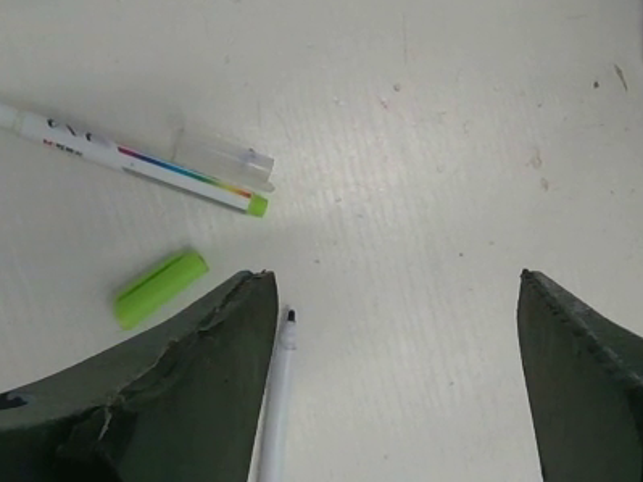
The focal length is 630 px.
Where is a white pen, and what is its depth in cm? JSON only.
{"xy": [276, 410], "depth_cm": 28.2}
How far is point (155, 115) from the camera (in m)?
0.265
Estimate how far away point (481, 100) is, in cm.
31.1
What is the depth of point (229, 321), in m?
0.111
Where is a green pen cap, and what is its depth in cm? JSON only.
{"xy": [173, 274], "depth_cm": 26.4}
